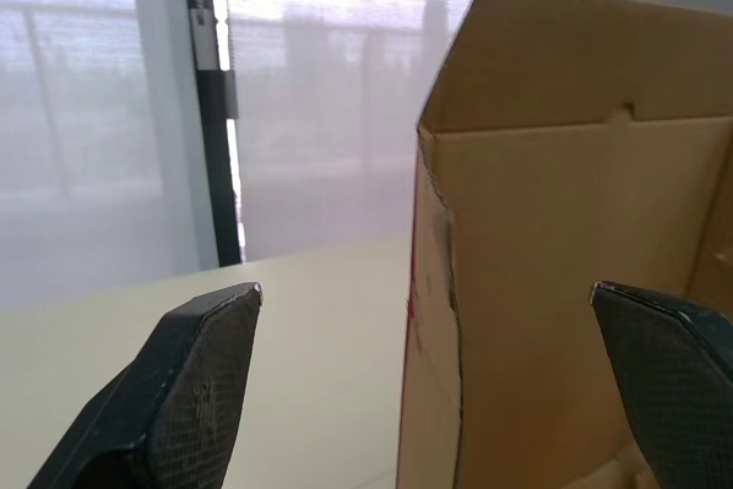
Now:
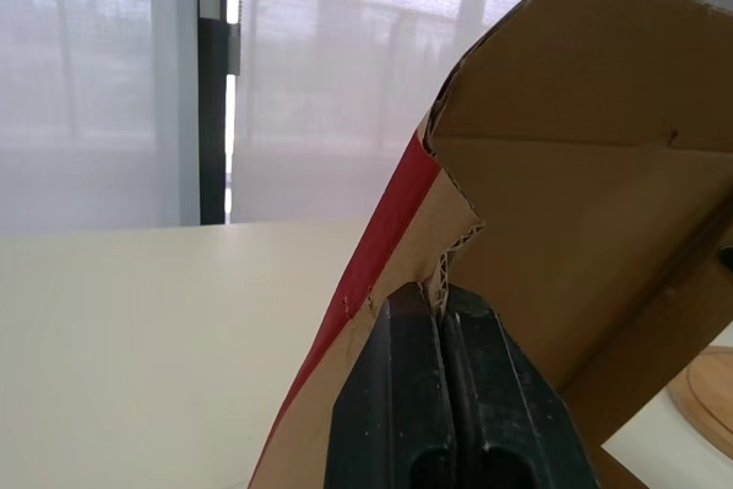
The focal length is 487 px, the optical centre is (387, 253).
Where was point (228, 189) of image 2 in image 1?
[240, 227]
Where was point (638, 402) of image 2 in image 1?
hidden
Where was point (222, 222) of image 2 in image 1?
[239, 261]
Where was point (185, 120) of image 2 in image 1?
[194, 162]
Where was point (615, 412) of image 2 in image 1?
hidden
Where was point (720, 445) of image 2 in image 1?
out of view
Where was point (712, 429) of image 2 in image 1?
out of view
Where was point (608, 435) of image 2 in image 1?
hidden
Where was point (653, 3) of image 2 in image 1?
on the gripper
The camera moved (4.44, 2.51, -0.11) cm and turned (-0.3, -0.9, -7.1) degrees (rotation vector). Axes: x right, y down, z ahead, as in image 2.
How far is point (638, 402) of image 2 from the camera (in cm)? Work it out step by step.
Same point in image 1: hidden, so can't triangulate
Estimated depth: about 25.0 cm
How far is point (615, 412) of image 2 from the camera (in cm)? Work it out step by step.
Same point in image 1: hidden, so can't triangulate
Estimated depth: about 25.8 cm
